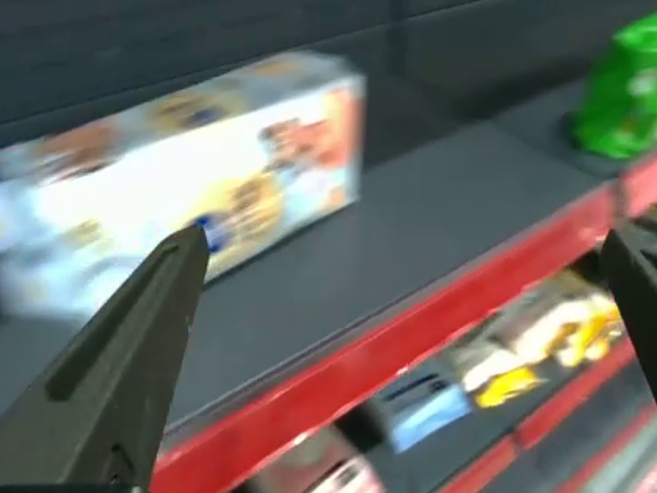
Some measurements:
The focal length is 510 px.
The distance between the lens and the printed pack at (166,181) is 0.286 m.
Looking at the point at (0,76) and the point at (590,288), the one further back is the point at (590,288).
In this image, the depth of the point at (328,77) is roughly 0.338 m.
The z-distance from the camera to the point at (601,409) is 1.050 m.
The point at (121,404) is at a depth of 0.086 m.
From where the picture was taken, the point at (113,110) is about 0.467 m away.
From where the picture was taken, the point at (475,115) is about 0.504 m away.
